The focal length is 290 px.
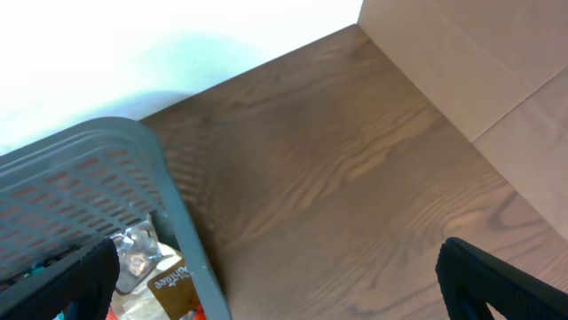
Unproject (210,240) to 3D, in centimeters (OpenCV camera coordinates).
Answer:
(-13.1, 15.1, 53.3)

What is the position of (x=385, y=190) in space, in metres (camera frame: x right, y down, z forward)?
(0.205, 0.063, 0.567)

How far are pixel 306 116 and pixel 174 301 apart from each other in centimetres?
43.2

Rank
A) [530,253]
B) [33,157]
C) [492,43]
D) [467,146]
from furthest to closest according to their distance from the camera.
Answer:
[467,146], [530,253], [492,43], [33,157]

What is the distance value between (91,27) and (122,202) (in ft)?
0.884

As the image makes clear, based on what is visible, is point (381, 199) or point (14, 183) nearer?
point (14, 183)

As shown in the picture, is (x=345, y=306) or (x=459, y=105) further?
(x=459, y=105)

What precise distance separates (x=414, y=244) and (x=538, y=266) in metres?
0.214

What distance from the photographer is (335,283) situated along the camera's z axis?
499 millimetres

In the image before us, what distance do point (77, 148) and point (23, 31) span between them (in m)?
0.232

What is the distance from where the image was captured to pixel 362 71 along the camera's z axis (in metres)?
0.688

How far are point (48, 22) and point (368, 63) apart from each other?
2.025 ft

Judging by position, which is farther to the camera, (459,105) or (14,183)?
(459,105)

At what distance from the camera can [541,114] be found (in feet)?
1.482

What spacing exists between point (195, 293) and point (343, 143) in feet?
1.298

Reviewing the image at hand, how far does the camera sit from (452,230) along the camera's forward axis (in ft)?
1.744

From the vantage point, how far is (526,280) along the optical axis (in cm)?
6.4

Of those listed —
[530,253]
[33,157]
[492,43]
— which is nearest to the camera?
[33,157]

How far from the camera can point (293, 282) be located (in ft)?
1.642

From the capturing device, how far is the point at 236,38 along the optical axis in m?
0.596

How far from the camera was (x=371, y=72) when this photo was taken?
0.687m

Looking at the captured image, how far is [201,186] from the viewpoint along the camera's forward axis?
0.578 meters

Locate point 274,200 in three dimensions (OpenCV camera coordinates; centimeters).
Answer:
(-1.3, 8.1, 56.2)
